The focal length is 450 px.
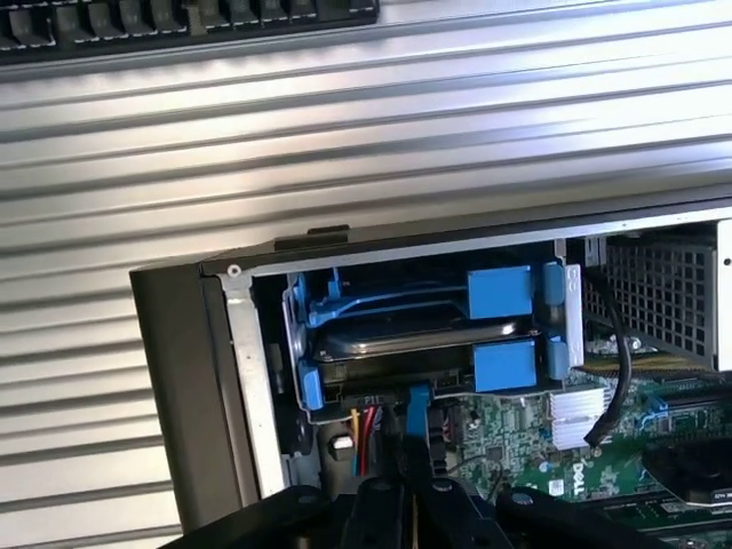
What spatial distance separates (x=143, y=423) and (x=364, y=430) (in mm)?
255

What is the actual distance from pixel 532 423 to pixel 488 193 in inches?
7.09

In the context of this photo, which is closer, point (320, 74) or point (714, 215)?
point (714, 215)

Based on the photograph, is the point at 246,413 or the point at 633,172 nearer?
the point at 246,413

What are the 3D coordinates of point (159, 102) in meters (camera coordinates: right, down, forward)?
(-0.149, -0.129, 0.325)

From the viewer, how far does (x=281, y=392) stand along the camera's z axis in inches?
7.49

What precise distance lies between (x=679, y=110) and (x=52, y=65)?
46.4cm

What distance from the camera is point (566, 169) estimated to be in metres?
0.343

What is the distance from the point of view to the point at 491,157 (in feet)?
1.115

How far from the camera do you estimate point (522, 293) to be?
188 mm

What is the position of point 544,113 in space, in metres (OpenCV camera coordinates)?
(0.135, -0.125, 0.336)

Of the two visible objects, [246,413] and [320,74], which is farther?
[320,74]

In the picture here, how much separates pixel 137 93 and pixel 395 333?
0.877 feet

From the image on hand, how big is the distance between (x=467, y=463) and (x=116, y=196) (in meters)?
0.336

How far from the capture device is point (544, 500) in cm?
9.7

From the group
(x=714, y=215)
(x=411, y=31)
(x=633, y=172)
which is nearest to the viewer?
(x=714, y=215)

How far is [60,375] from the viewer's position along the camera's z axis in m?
0.353

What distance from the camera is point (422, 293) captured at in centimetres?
21.6

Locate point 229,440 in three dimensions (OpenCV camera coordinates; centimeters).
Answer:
(-5.4, 6.4, 17.8)

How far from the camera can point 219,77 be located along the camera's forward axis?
0.324 meters

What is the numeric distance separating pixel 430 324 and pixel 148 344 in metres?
0.119

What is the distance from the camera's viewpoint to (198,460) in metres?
0.179

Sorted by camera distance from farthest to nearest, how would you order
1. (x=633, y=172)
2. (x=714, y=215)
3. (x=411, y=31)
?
1. (x=633, y=172)
2. (x=411, y=31)
3. (x=714, y=215)
